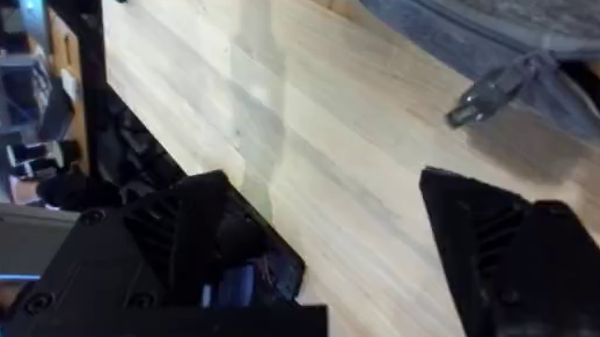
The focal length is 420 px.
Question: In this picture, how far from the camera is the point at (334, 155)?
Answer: about 0.423 m

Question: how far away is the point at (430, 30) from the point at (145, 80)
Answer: about 0.620 m

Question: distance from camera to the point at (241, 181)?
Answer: about 0.582 m

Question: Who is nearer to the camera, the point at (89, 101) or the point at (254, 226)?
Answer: the point at (254, 226)

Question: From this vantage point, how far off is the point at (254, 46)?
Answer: about 0.475 m

